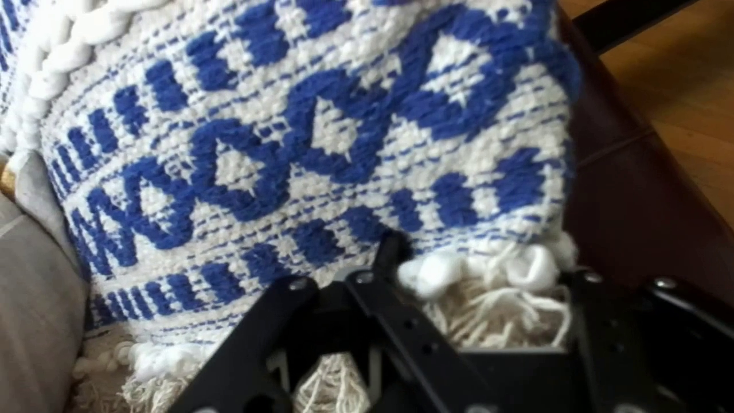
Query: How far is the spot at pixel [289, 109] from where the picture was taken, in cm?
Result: 13.0 centimetres
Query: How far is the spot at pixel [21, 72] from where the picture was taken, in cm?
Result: 19.0 centimetres
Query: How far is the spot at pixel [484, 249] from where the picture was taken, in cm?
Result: 12.8 centimetres
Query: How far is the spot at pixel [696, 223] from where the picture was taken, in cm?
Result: 20.5 centimetres
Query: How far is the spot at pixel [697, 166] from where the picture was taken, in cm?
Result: 85.6 centimetres
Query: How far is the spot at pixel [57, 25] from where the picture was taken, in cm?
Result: 16.3 centimetres
